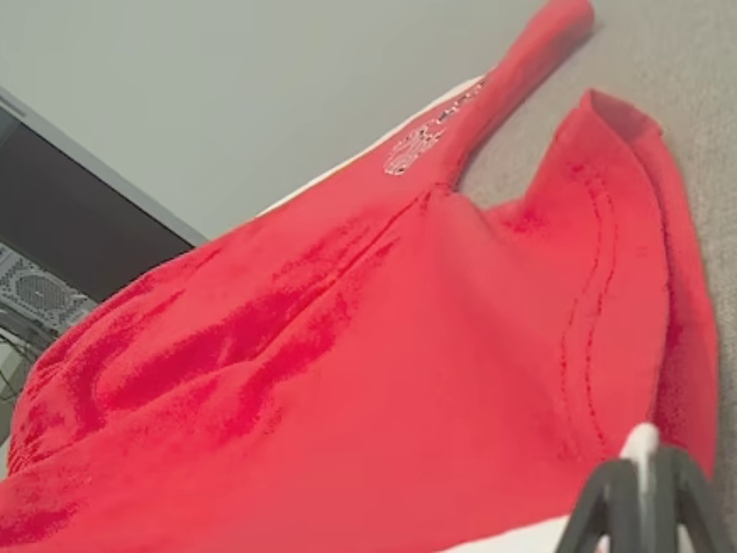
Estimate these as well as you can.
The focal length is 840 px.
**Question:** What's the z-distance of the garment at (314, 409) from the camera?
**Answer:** 24.7 cm.

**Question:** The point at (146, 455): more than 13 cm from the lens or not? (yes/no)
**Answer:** Yes.

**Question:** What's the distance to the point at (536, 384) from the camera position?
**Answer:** 16.4 cm.

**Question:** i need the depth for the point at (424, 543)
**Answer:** 17.0 cm.

